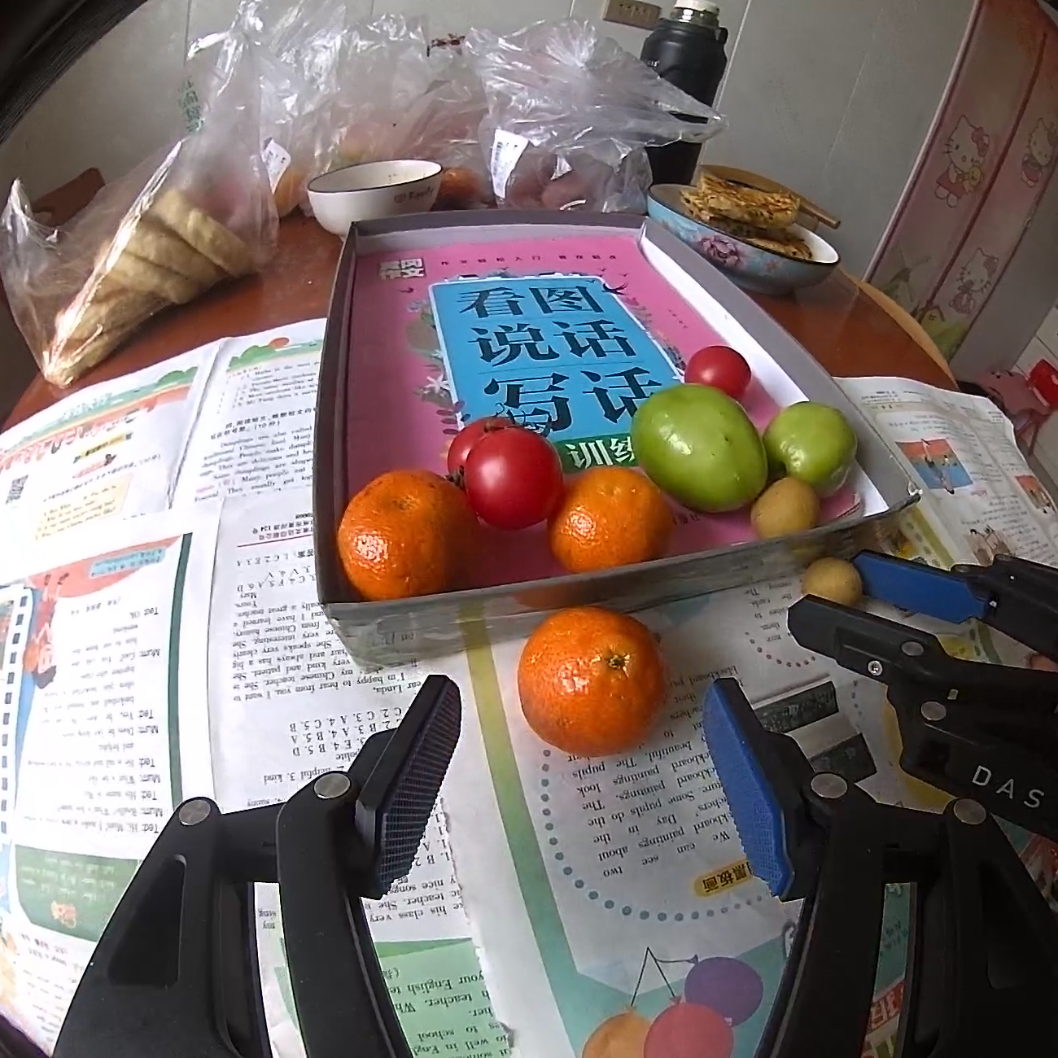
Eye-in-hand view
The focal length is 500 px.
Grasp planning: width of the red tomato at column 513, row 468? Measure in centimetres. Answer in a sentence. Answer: In reality, the red tomato at column 513, row 468 is 2.8 centimetres wide.
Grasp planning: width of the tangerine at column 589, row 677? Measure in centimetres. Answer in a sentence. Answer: In reality, the tangerine at column 589, row 677 is 3.9 centimetres wide.
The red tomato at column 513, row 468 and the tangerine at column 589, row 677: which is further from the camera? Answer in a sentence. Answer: Between the tangerine at column 589, row 677 and the red tomato at column 513, row 468, the one that lies farther from the camera is the red tomato.
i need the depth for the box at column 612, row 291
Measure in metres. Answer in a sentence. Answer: Measured from the camera, the box at column 612, row 291 is 0.295 metres away.
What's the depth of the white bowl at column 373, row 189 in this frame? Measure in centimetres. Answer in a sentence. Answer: From the viewpoint of this photo, the white bowl at column 373, row 189 is 26.9 centimetres away.
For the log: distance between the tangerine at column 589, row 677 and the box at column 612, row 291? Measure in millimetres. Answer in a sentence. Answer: The segment joining the tangerine at column 589, row 677 and the box at column 612, row 291 has a length of 268 millimetres.
